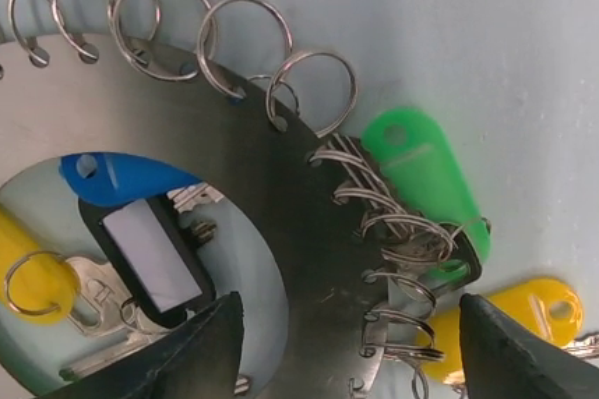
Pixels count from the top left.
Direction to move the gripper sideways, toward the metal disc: left.
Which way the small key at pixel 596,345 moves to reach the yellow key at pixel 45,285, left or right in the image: left.
